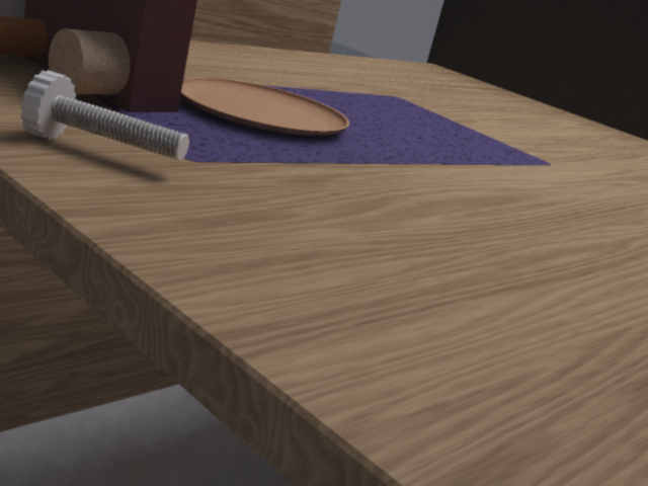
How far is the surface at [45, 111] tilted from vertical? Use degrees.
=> 0
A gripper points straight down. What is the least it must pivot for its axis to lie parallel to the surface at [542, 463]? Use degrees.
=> 90
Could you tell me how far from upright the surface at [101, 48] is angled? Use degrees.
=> 43
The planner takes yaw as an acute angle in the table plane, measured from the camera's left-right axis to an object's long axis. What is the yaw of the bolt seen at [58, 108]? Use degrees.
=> 16
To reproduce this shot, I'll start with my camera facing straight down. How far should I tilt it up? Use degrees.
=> 70
